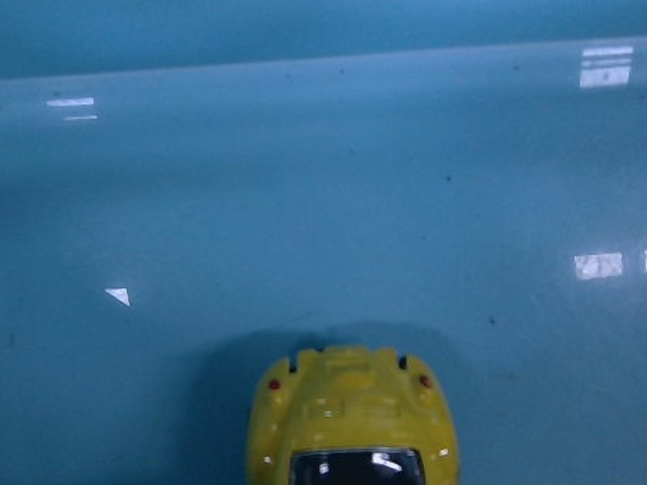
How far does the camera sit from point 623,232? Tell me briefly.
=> 17 centimetres, roughly.
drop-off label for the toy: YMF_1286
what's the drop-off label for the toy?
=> YMF_1286
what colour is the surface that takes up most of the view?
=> blue
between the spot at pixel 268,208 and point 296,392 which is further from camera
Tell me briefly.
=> Looks like the spot at pixel 268,208.
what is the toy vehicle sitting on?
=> a shiny, smooth surface
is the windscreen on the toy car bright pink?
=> no, the toy's window is black.
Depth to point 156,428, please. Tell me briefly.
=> Roughly 17 centimetres from the viewpoint.
